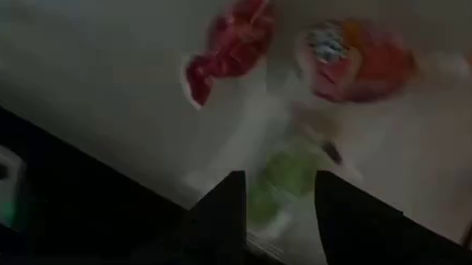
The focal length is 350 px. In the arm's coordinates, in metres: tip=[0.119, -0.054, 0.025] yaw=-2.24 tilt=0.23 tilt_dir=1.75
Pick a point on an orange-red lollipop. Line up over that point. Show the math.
Orange-red lollipop: at (351, 64)
Spot straight below the gripper: (291, 122)
Error right in the picture ≈ 0.020 m
Error up in the picture ≈ 0.028 m
Picture right, in the arm's axes = (cos(yaw), sin(yaw)) = (cos(-2.24), sin(-2.24)) = (-0.620, -0.784)
Picture up, in the arm's axes = (-sin(yaw), cos(yaw)) = (0.784, -0.620)
Move = error right × picture right + error up × picture up = 0.020 × (-0.620, -0.784) + 0.028 × (0.784, -0.620) = (0.010, -0.033) m
New position = tip + move = (0.119, -0.054) + (0.010, -0.033) = (0.129, -0.087) m
Distance to move = √(0.010² + (-0.033)²) = 0.034 m
Already lined up (within 0.02 m)? 0.034 ≥ 0.02, so no
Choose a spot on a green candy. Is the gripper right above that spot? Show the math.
Green candy: at (283, 169)
Spot straight below the gripper: (291, 122)
Error right in the picture ≈ -0.002 m
Error up in the picture ≈ -0.026 m
Picture right, in the arm's axes = (cos(yaw), sin(yaw)) = (cos(-2.24), sin(-2.24)) = (-0.620, -0.784)
Picture up, in the arm's axes = (-sin(yaw), cos(yaw)) = (0.784, -0.620)
Move = error right × picture right + error up × picture up = -0.002 × (-0.620, -0.784) + (-0.026) × (0.784, -0.620) = (-0.019, 0.018) m
New position = tip + move = (0.119, -0.054) + (-0.019, 0.018) = (0.100, -0.036) m
Distance to move = √((-0.019)² + 0.018²) = 0.026 m
Lined up (within 0.02 m)? 0.026 ≥ 0.02, so no
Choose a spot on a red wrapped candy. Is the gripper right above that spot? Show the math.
Red wrapped candy: at (227, 42)
Spot straight below the gripper: (291, 122)
Error right in the picture ≈ -0.025 m
Error up in the picture ≈ 0.035 m
Picture right, in the arm's axes = (cos(yaw), sin(yaw)) = (cos(-2.24), sin(-2.24)) = (-0.620, -0.784)
Picture up, in the arm's axes = (-sin(yaw), cos(yaw)) = (0.784, -0.620)
Move = error right × picture right + error up × picture up = -0.025 × (-0.620, -0.784) + 0.035 × (0.784, -0.620) = (0.043, -0.002) m
New position = tip + move = (0.119, -0.054) + (0.043, -0.002) = (0.162, -0.056) m
Distance to move = √(0.043² + (-0.002)²) = 0.043 m
Lined up (within 0.02 m)? 0.043 ≥ 0.02, so no
